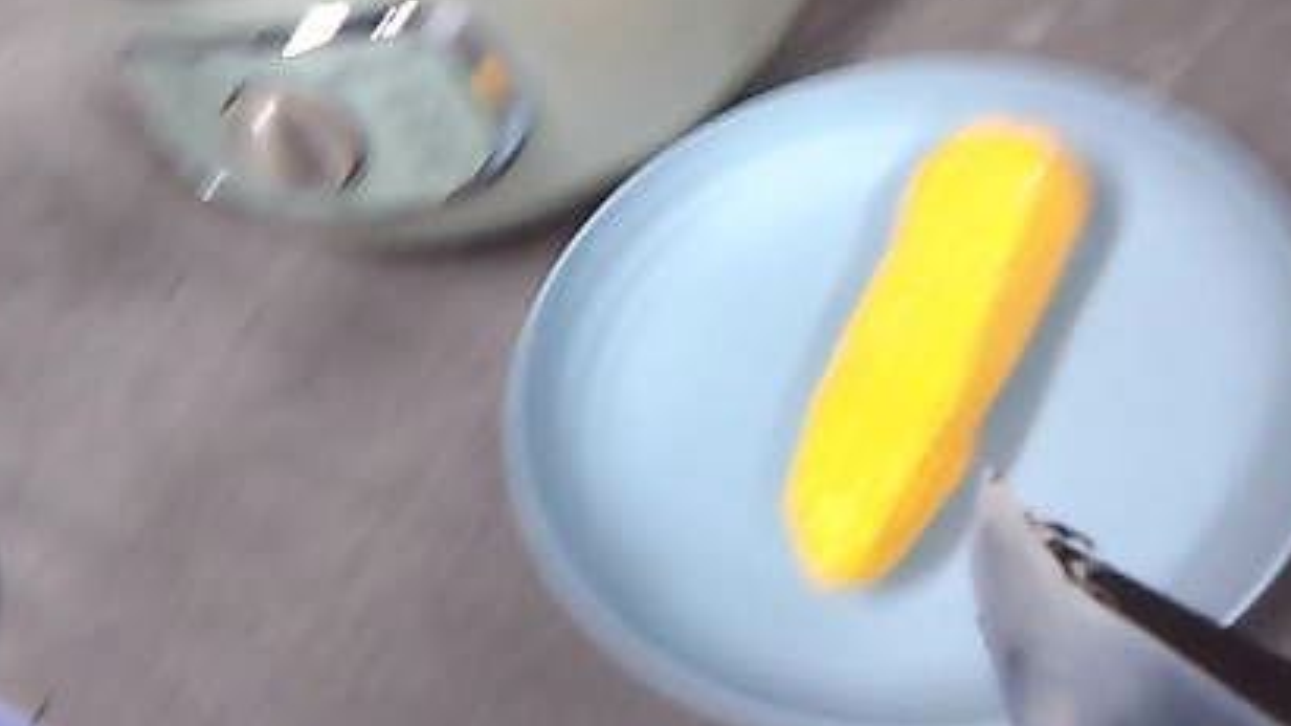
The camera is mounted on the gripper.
**Question:** If a robot misplaced the yellow corn @ (997, 199) onto the knob @ (293, 136)'s location, which direction in the image fixes it, right or left?
**Answer:** right

**Question:** Which way should the camera turn, left or right, for the plate @ (1173, 416) to leave the frame before whatever is at the centre of the current view does?
**Answer:** left

**Question:** Seen from in front of a backlit sign showing this photo, does the yellow corn @ (997, 199) appear to the left or right of the knob @ (293, 136)?
**Answer:** right

